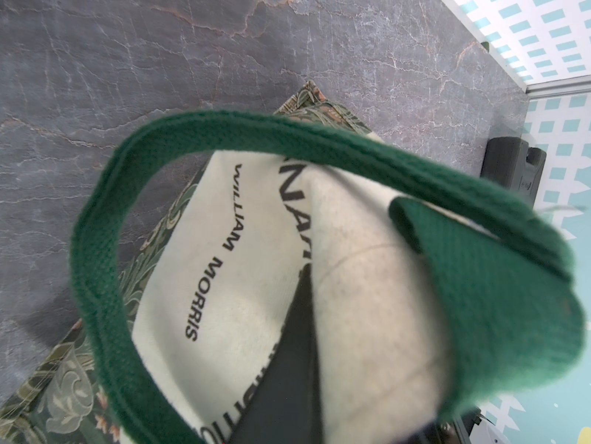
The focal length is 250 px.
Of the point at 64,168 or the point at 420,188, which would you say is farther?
the point at 64,168

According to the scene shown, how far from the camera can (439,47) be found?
0.471m

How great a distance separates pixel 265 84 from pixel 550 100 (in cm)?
91.8

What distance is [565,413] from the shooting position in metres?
0.663

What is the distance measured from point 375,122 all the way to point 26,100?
0.411 metres

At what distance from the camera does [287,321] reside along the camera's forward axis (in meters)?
0.071

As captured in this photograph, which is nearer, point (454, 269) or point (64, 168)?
point (454, 269)

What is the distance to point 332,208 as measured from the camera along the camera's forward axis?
8.1cm

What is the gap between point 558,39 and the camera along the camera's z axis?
0.502m

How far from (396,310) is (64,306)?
0.899ft

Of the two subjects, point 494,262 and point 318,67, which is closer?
point 494,262

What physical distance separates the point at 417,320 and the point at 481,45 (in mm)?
782

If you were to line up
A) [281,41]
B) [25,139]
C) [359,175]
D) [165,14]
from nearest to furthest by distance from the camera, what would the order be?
[359,175] → [25,139] → [165,14] → [281,41]

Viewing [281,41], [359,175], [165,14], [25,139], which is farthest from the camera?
[281,41]

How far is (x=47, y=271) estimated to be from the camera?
0.704 feet

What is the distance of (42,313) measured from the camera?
0.707 ft

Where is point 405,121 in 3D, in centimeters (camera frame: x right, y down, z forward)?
(20.5, -17.4, 44.7)

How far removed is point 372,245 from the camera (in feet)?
0.233

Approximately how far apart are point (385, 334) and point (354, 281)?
0.014 metres

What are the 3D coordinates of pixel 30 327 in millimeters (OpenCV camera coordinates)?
(-210, 78, 212)

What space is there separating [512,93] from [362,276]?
96.1 cm

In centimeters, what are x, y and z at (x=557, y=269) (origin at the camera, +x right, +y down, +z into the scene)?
(6.6, 1.1, 5.8)

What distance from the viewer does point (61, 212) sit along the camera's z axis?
8.55 inches
